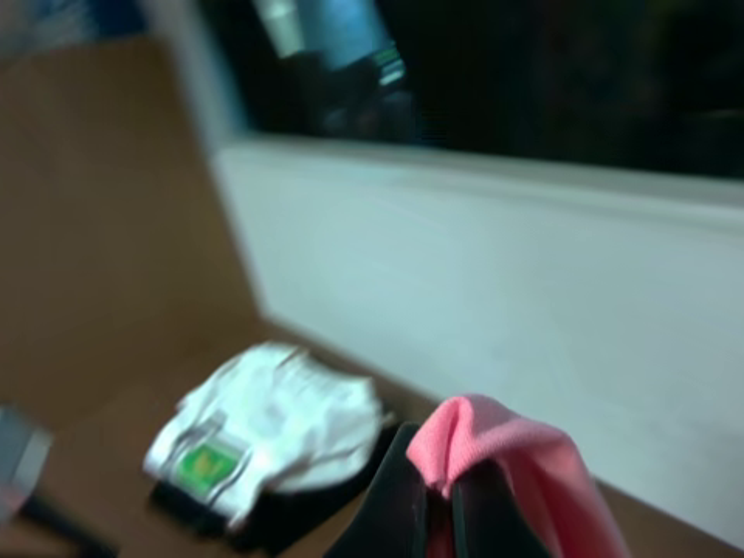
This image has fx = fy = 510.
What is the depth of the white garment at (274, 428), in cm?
69.3
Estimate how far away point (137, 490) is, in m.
0.70
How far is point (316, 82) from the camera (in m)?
0.72
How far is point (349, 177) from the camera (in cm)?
69.5
